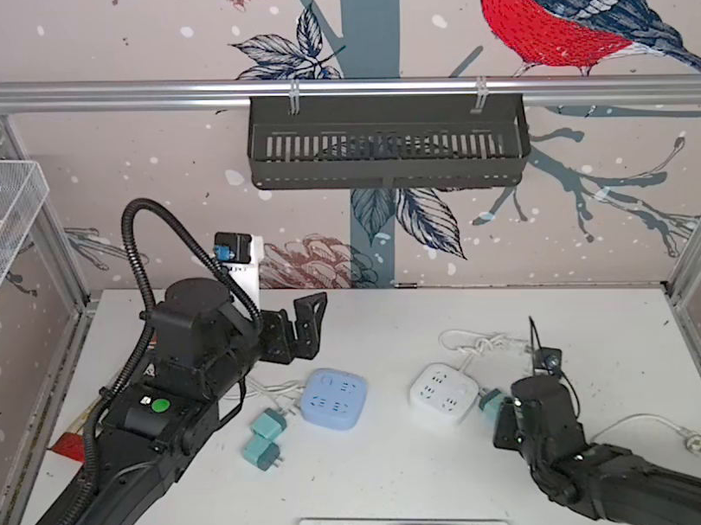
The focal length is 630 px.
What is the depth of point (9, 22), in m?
0.902
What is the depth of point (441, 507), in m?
0.952
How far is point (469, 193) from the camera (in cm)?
112.5
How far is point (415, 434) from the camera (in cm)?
103.8
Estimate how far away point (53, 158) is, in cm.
105.8
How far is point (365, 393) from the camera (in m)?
1.076
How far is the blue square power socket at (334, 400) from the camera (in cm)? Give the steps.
Edge pixels: (301, 395), (366, 404)
Actual span ~ 10.9 cm
Span in pixels = sqrt((366 - 301)**2 + (404 - 395)**2) = 66 px
Depth = focal length * actual span / span in pixels = 630 * 10.9 / 66 = 104.0 cm
